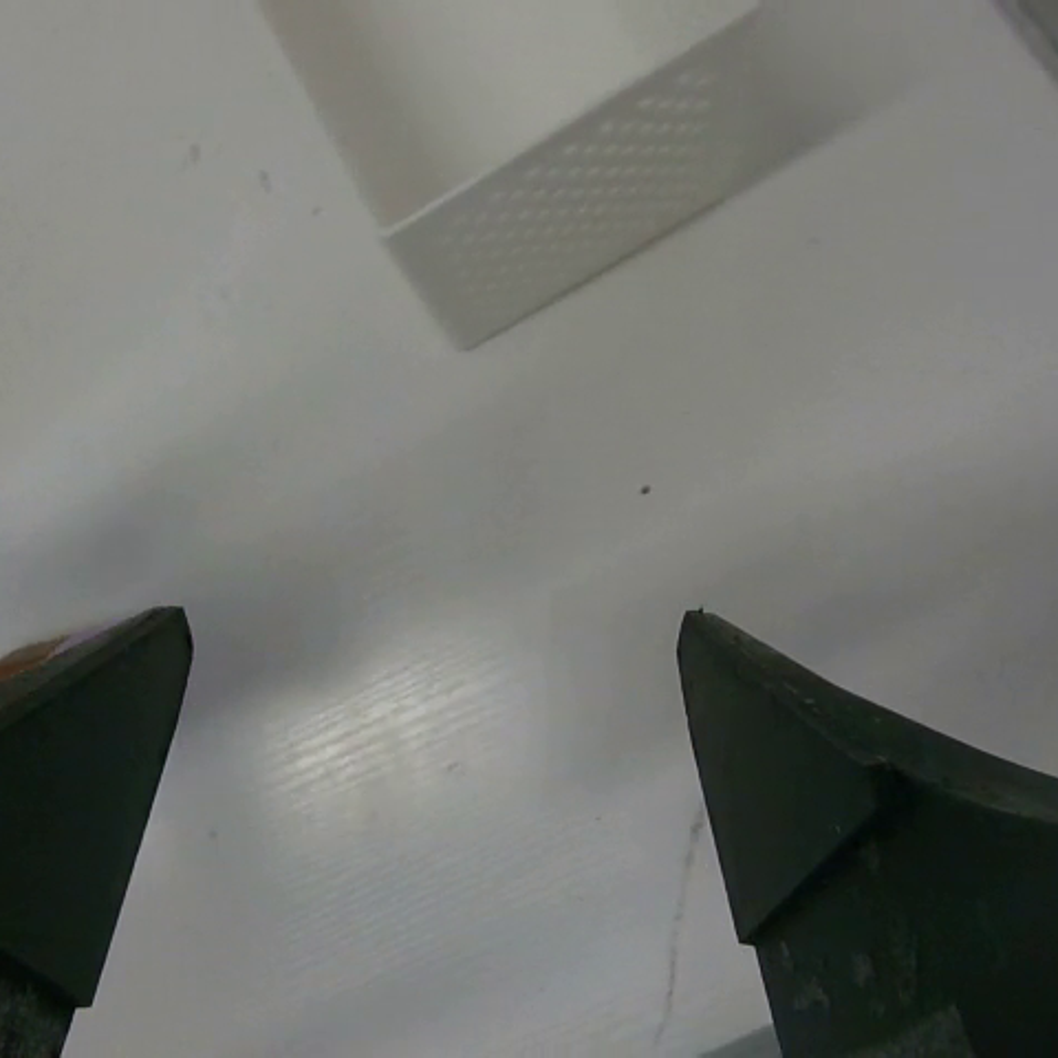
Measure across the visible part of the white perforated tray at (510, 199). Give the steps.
Physical size ~ 15.7 cm
Edge pixels: (353, 174), (754, 174)
Apparent size = 754 - 353 = 401 px
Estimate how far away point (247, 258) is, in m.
0.36
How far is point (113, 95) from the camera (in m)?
0.39
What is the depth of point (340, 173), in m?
0.36
